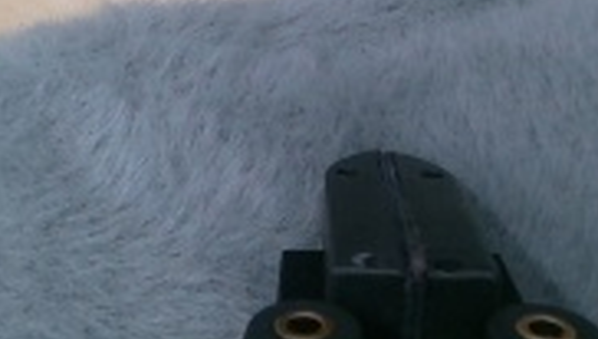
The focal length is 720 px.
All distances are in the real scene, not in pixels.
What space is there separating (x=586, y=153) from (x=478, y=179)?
0.016 m

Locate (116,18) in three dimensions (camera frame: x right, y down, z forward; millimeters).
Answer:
(-36, -30, 141)

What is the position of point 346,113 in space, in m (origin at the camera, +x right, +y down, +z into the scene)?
(0.008, -0.009, 0.115)

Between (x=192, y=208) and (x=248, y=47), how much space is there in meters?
0.034

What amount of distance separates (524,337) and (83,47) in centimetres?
9.5

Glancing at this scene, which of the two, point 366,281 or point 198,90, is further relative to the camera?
point 198,90

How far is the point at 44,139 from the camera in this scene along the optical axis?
0.120 metres

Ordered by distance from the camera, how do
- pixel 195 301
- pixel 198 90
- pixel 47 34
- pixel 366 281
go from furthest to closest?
pixel 47 34 → pixel 198 90 → pixel 195 301 → pixel 366 281

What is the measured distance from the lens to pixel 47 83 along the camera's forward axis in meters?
0.127

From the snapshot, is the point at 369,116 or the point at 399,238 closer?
the point at 399,238

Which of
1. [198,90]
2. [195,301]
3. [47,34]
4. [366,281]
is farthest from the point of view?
[47,34]

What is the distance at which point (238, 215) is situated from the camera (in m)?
0.106

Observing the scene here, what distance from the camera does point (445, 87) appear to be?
0.115 metres

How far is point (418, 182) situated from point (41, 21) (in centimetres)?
9.5

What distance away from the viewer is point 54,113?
12.2 cm

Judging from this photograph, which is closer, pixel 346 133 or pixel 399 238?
pixel 399 238

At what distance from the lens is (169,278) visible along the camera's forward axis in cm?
10.2

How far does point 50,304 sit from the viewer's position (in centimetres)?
10.3

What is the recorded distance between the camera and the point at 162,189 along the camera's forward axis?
0.110m

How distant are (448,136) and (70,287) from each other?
0.061 metres

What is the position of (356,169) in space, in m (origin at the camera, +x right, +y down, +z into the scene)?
(0.008, 0.000, 0.100)

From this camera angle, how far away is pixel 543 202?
103 millimetres
